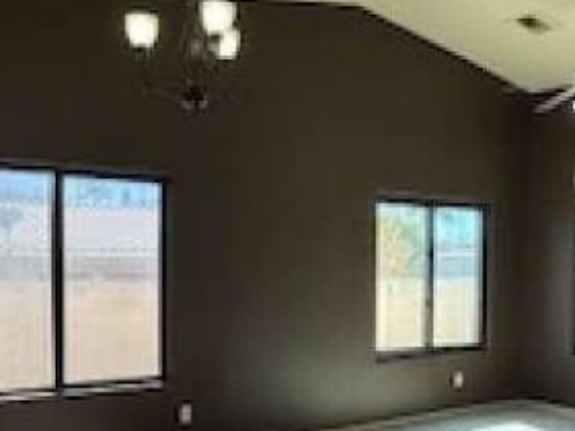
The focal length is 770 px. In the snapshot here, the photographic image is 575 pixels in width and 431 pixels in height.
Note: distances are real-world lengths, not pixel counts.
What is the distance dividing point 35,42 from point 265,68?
175 centimetres

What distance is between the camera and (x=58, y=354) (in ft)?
16.9

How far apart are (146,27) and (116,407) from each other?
2726 millimetres

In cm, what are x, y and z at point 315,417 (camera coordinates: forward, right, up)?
(620, 23, -167)

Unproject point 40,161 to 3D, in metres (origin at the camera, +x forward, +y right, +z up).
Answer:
(5.07, -1.59, 0.34)

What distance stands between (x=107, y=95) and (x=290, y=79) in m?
1.54

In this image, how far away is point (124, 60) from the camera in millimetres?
5428

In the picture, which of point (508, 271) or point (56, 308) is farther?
point (508, 271)

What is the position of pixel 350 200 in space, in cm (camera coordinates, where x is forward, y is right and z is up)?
(652, 53, 12)

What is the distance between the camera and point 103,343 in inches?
210

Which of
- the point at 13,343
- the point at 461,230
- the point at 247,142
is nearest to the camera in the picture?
the point at 13,343

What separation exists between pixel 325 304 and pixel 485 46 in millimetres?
2674

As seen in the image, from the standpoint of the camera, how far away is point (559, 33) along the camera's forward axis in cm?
624

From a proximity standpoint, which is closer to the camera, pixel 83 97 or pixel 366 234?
pixel 83 97

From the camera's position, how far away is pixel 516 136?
25.3 feet

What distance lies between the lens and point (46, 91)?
512 centimetres

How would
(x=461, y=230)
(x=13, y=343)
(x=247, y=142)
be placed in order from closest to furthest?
(x=13, y=343)
(x=247, y=142)
(x=461, y=230)

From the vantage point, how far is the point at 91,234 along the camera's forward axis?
5.33 meters

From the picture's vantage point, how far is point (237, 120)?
19.5ft

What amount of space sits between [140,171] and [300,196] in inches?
54.0

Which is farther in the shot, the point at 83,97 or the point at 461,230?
the point at 461,230

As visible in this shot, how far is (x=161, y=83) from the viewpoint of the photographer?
560 cm

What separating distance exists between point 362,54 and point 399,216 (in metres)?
1.44
